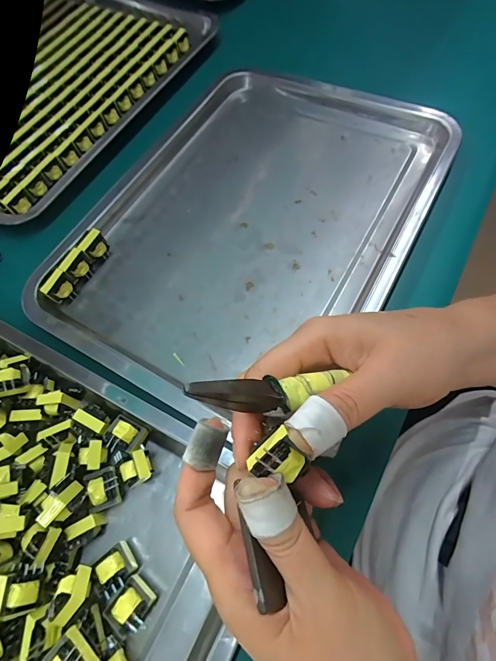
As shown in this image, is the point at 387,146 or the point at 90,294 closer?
the point at 90,294

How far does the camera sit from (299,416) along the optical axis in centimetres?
14.6

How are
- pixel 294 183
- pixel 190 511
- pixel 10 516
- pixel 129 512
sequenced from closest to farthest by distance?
pixel 190 511 → pixel 10 516 → pixel 129 512 → pixel 294 183

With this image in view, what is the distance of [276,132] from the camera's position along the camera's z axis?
1.281ft

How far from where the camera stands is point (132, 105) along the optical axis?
414mm

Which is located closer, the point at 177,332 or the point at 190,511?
the point at 190,511

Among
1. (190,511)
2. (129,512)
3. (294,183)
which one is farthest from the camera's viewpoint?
(294,183)

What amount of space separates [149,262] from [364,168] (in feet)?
0.763

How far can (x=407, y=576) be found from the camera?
27.6 centimetres

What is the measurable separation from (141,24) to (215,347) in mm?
466

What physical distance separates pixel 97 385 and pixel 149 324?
0.068 meters

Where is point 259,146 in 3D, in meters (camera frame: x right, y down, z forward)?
(0.012, -0.201, 0.378)

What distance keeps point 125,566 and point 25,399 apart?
0.447 feet

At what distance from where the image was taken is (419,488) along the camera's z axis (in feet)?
0.991

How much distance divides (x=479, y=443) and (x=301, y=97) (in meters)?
0.407

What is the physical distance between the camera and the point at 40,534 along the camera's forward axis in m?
0.204

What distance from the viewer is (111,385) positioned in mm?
255

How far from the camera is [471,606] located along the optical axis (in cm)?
19.0

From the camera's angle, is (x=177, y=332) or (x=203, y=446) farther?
(x=177, y=332)

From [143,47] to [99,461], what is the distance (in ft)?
1.632

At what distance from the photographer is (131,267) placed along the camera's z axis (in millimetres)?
326

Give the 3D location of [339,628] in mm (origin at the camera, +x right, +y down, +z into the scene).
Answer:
(33, 106, 123)

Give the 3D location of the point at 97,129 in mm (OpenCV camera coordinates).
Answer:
(-169, -226, 388)
